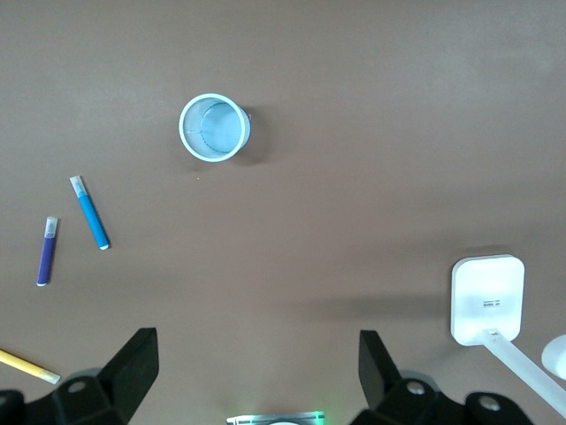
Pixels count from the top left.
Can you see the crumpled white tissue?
no
Where in the image can you see a pale blue cup?
(x=212, y=128)
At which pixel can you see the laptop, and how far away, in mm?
not visible
